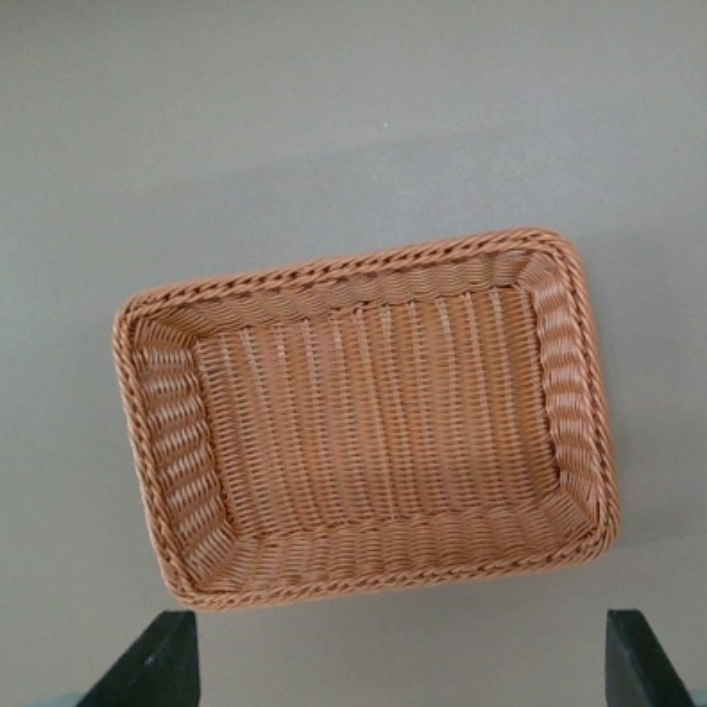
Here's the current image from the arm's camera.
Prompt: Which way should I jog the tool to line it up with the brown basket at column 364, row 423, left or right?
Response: Left!

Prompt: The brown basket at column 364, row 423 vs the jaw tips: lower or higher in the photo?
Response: Higher

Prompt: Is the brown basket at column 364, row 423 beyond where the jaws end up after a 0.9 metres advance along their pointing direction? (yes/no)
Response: No

